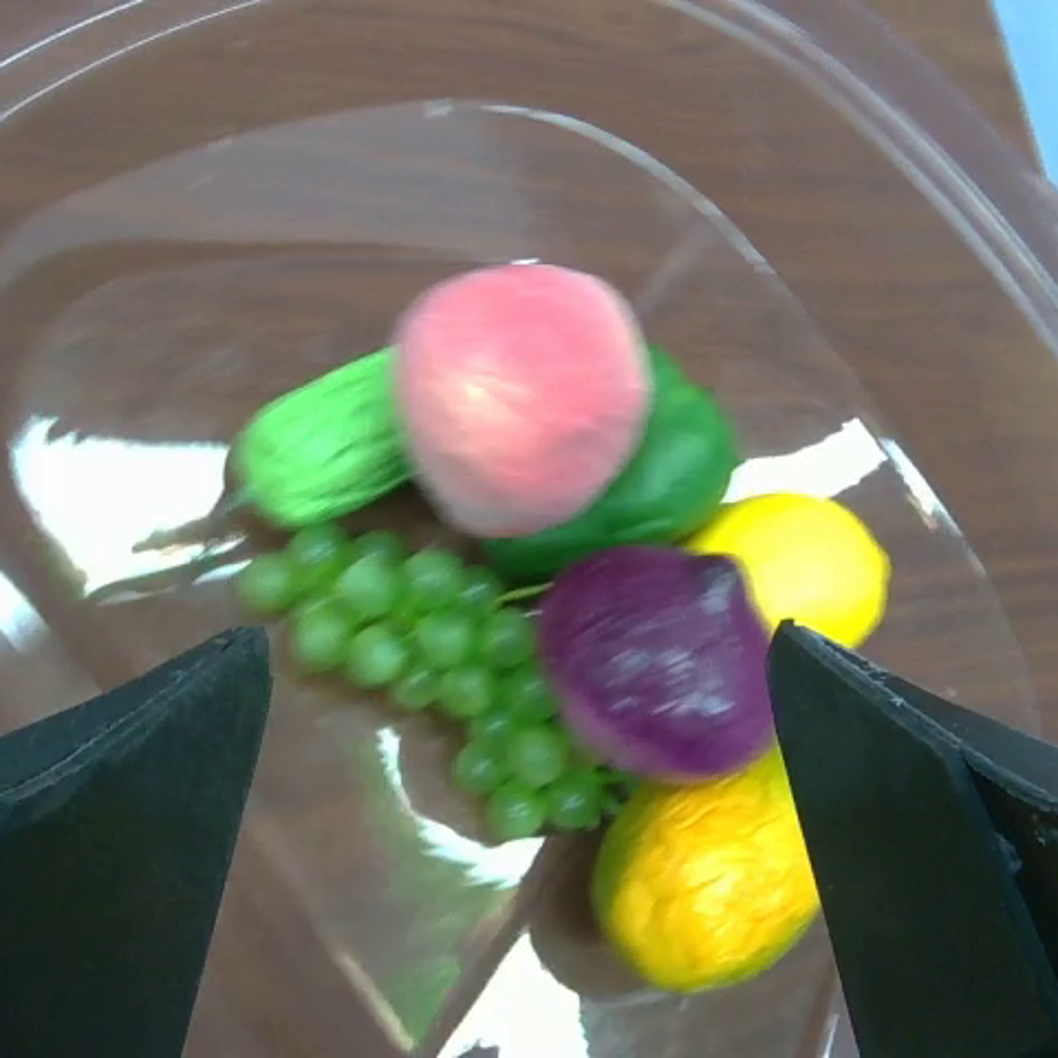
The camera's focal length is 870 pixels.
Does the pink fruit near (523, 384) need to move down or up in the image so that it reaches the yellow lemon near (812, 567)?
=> down
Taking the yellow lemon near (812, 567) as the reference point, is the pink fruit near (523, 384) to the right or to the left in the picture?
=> left
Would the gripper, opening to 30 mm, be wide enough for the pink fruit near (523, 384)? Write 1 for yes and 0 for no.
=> 0
